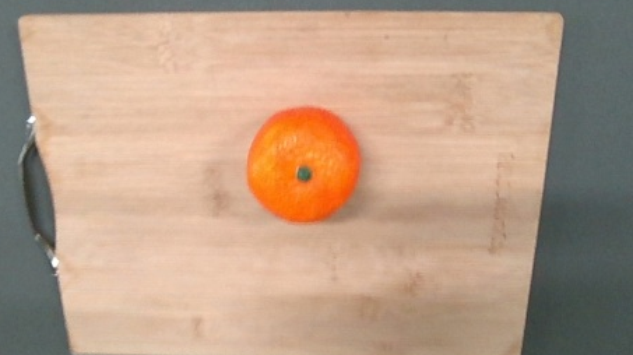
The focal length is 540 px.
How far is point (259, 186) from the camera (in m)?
0.303
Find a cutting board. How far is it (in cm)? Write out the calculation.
Pixel: (151, 104)
Opposite edges: (51, 187), (541, 187)
Span in pixels = 541 - 51 = 490 px
Real span ≈ 32.4 cm
Depth = focal length · real span / span in pixels = 540 · 32.4 / 490 = 35.7 cm
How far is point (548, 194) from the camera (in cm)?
36.3
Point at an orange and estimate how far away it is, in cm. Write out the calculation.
Pixel: (303, 160)
Opposite edges: (303, 106), (303, 221)
Span in pixels = 221 - 106 = 115 px
Real span ≈ 6.6 cm
Depth = focal length · real span / span in pixels = 540 · 6.6 / 115 = 31.0 cm
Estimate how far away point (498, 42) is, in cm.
32.3
